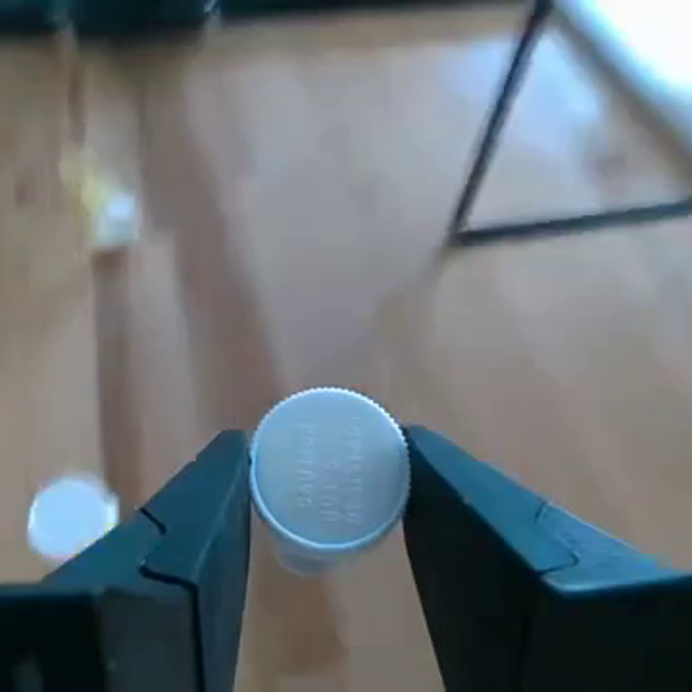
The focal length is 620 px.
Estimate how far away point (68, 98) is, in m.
0.429
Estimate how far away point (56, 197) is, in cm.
37.5
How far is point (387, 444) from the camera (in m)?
0.098
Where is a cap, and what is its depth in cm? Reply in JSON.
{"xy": [331, 468], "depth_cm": 9.7}
